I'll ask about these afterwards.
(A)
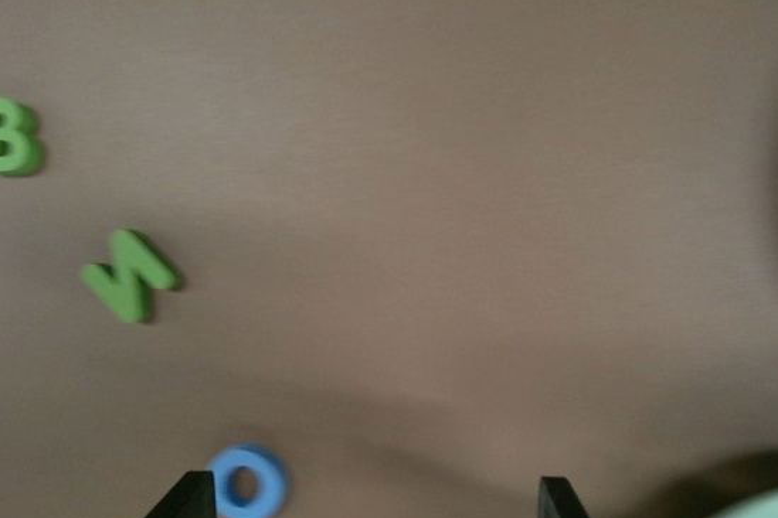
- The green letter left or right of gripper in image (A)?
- Left.
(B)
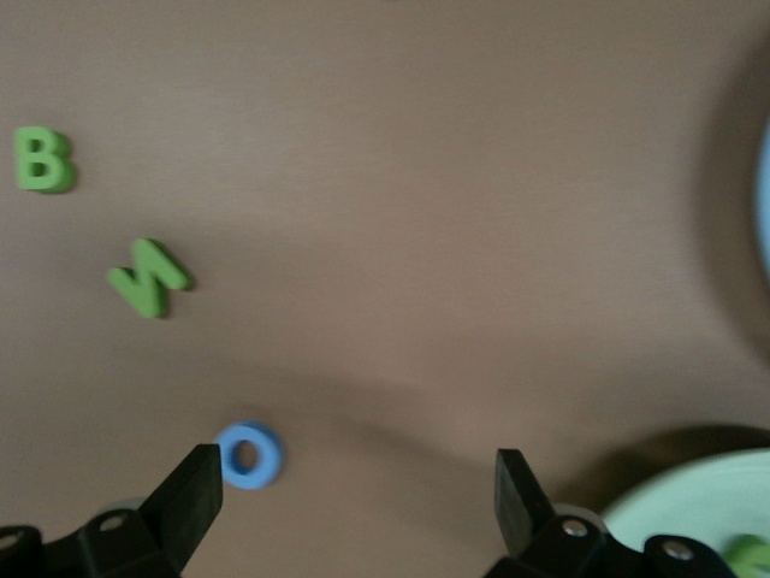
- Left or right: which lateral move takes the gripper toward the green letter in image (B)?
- Left.
